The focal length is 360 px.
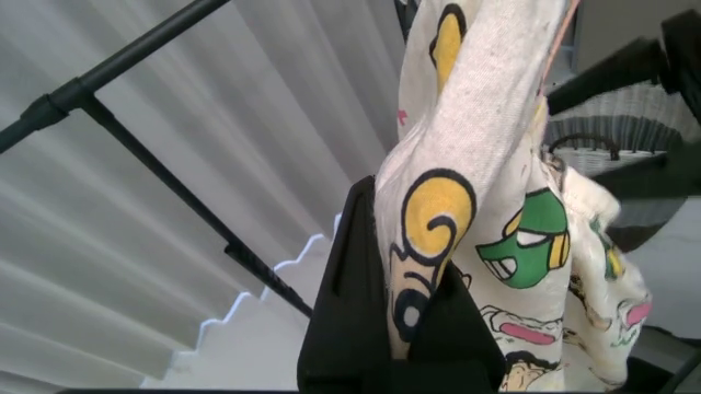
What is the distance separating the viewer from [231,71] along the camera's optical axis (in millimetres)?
1177

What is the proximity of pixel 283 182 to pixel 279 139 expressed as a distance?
0.601 feet

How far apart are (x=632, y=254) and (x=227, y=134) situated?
4.540 feet

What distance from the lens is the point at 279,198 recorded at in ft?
4.966

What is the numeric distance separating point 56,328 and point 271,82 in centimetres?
115.5

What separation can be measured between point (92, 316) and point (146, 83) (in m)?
0.887

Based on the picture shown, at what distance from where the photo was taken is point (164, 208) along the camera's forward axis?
1292mm

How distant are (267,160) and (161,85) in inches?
17.52

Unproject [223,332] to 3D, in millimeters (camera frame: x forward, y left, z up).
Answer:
(1587, 558, -597)

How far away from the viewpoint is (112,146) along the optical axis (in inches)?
43.31

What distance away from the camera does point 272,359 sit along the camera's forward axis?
55.11 inches

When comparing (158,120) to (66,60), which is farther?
(158,120)

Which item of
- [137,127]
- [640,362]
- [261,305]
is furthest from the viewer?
[261,305]

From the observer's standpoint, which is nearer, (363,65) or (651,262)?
(651,262)

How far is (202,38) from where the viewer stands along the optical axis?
1.084 m

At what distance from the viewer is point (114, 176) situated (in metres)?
1.158

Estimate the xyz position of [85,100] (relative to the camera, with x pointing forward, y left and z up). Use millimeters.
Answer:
(516, 385, 145)

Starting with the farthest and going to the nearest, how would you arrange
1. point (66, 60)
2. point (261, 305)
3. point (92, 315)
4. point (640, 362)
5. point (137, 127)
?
point (261, 305)
point (92, 315)
point (137, 127)
point (66, 60)
point (640, 362)

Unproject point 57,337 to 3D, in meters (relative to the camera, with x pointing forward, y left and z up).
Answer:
(1.253, 1.038, -0.494)

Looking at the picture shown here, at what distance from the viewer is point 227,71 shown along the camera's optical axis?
1170mm

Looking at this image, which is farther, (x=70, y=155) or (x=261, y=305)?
(x=261, y=305)

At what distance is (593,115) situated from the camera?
1097 millimetres

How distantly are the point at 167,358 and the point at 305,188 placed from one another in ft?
3.188
